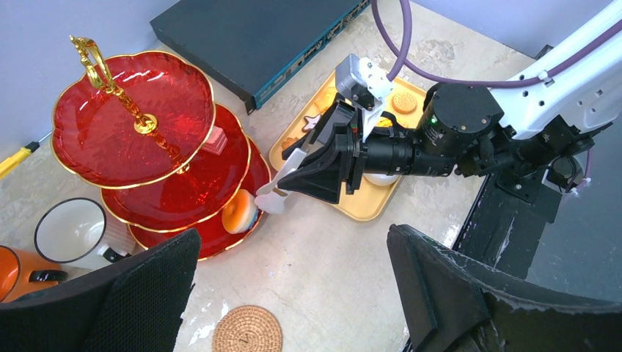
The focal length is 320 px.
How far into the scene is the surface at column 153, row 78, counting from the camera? 34.0 cm.
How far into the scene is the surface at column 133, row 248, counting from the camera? 46.7 cm.
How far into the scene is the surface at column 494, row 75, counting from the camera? 67.1 cm.
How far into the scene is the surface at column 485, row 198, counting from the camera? 55.4 cm.
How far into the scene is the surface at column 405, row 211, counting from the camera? 54.2 cm.
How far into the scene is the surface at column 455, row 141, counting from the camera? 30.4 cm.
